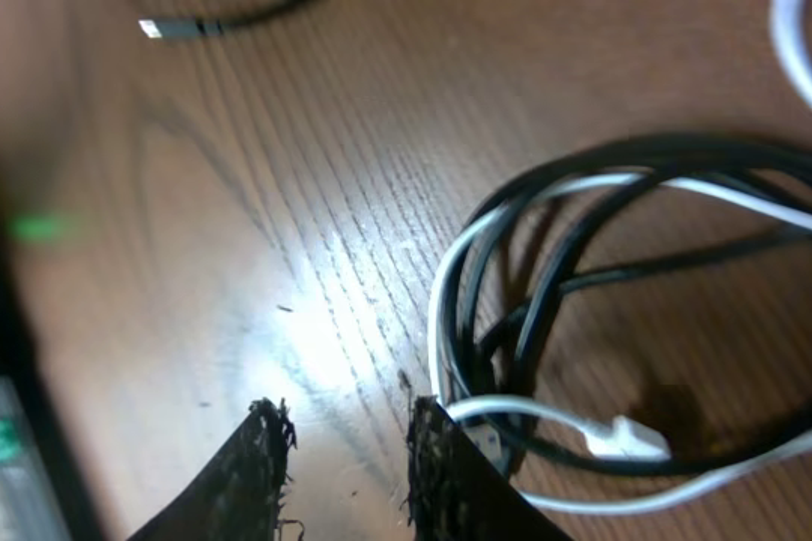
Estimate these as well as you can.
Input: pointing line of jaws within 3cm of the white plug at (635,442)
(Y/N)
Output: N
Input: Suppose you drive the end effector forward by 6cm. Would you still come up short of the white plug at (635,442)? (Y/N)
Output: N
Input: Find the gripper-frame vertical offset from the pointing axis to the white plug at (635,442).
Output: down by 2.2cm
